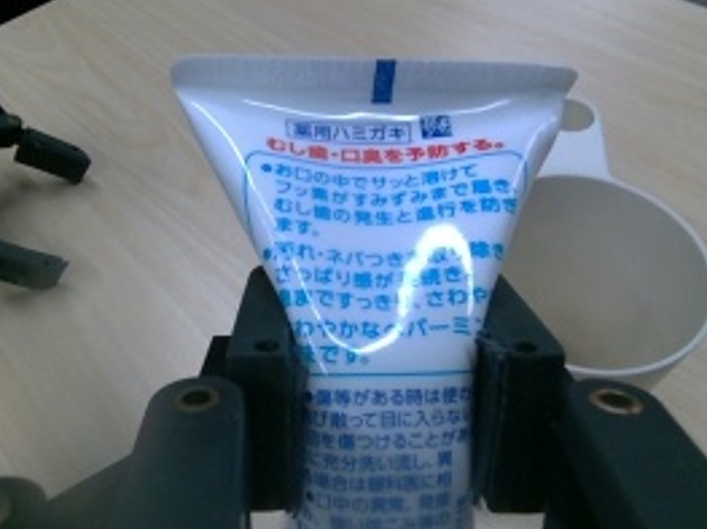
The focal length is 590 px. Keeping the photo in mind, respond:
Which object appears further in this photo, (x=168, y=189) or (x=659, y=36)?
(x=659, y=36)

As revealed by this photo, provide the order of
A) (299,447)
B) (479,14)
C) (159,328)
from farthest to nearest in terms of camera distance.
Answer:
(479,14), (159,328), (299,447)

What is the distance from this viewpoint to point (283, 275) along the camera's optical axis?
0.09 meters

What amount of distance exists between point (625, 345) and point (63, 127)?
36.9 cm

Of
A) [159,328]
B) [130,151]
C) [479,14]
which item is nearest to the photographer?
[159,328]

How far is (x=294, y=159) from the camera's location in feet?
0.28

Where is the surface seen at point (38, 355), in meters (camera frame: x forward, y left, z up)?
(0.284, 0.158, -0.046)

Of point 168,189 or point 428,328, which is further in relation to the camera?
point 168,189

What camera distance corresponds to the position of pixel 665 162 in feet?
1.12

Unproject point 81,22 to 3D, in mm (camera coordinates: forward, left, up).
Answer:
(473, 226, 201)

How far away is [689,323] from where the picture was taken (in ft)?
0.60

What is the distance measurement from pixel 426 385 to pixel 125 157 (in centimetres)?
34.0

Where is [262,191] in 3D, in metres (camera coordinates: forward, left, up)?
(0.086, 0.014, 0.011)

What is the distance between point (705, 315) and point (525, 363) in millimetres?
123

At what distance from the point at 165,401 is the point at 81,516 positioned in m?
0.01

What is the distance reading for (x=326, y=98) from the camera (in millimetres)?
86

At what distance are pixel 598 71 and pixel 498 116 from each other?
354 millimetres

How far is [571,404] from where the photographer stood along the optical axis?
7.2cm

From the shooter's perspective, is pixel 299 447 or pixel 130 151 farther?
pixel 130 151

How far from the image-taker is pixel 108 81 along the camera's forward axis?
422 millimetres

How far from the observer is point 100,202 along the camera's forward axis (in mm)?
348

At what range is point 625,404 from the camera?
7.4 cm

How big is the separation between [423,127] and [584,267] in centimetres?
16.3
